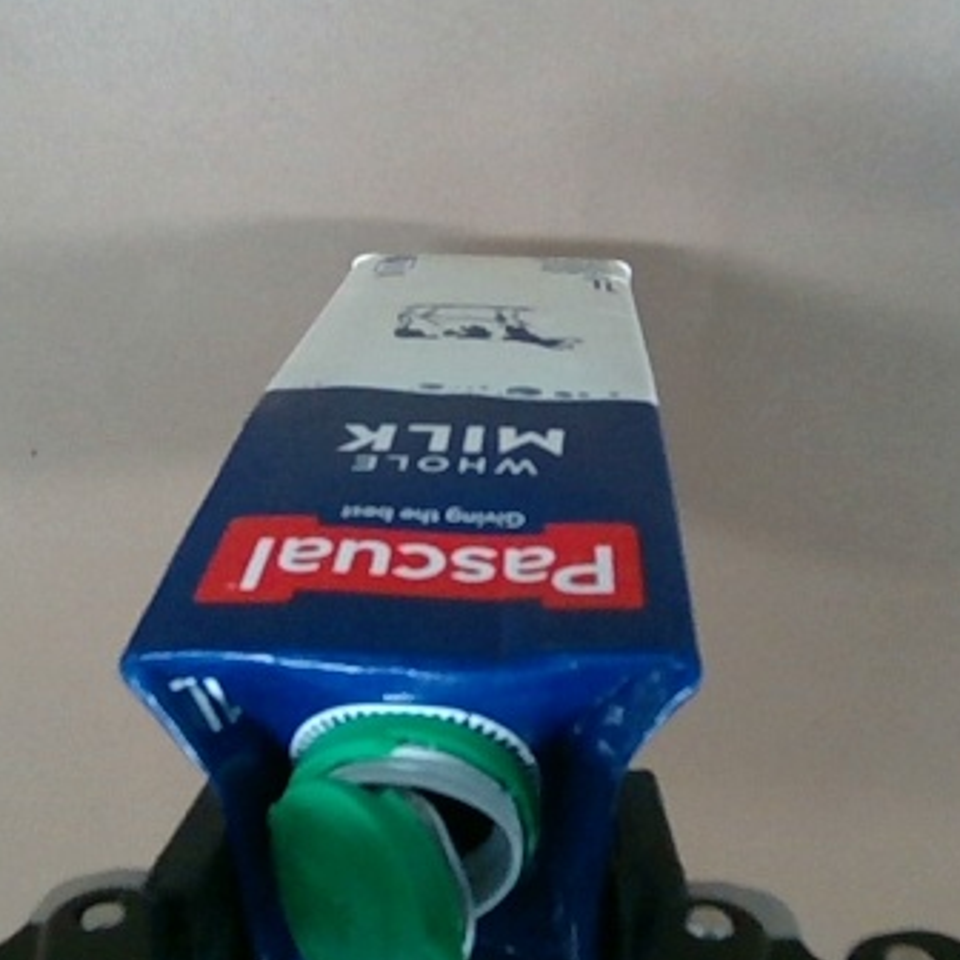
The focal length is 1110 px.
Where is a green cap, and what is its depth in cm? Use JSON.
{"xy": [384, 901], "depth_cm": 11.8}
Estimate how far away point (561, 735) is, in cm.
12.8
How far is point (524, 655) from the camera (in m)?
0.125
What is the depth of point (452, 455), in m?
0.172
